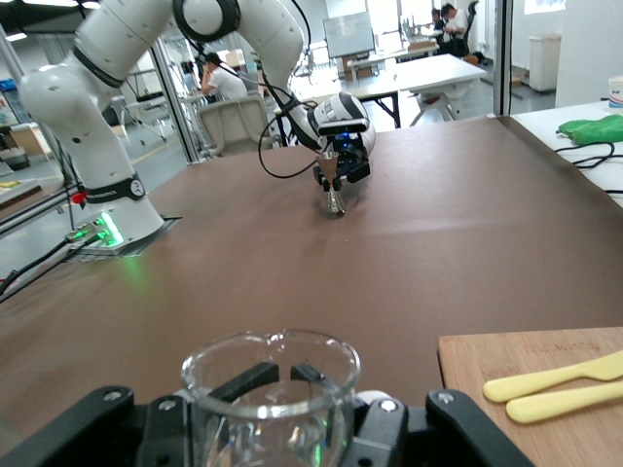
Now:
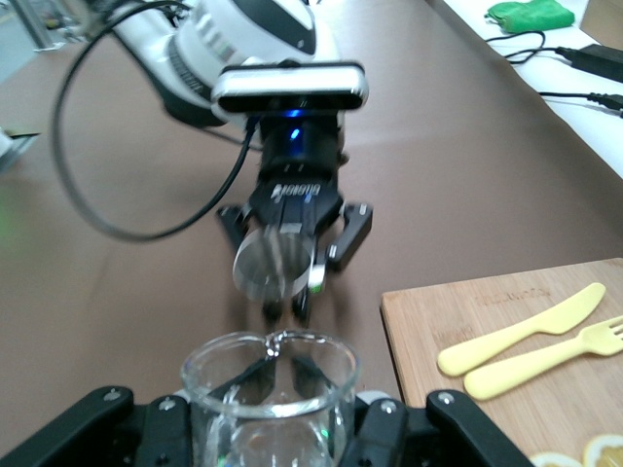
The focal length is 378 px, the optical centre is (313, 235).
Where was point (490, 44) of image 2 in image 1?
[559, 153]
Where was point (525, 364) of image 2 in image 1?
[566, 398]
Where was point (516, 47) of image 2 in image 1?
[585, 155]
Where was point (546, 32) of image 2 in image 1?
[615, 143]
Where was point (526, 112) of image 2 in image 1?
[591, 206]
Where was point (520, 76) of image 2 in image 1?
[587, 177]
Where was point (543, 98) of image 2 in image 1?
[610, 195]
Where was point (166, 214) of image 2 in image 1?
[269, 274]
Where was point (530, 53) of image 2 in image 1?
[599, 160]
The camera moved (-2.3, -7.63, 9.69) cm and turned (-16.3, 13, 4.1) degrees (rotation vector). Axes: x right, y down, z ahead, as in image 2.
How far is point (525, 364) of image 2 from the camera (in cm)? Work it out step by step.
Same point in image 1: (566, 398)
Lens distortion: small
With the camera's turn undone = (566, 398) rotated by (16.3, -13, -4.1) degrees = (450, 259)
Parallax in y = 259 - 364 = -105 px
Pixels from centre = 259 - 235 = 24 px
Depth = (focal length * move down - pixels from centre * move ahead) / parallax = (378 * (-7.63) - 24 * 9.69) / (-105) = (-2884.14 - 232.56) / (-105) = -3116.7 / (-105) = 29.7 cm
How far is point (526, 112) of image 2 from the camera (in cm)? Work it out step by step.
Same point in image 1: (591, 206)
Lens distortion: small
With the camera's turn undone = (591, 206) rotated by (16.3, -13, -4.1) degrees = (483, 87)
Parallax in x = 483 - 526 = -43 px
Pixels from centre = 483 - 313 = 170 px
Depth = (focal length * move right - pixels from centre * move ahead) / parallax = (378 * (-2.3) - 170 * 9.69) / (-43) = (-869.4 - 1647.3) / (-43) = -2516.7 / (-43) = 58.5 cm
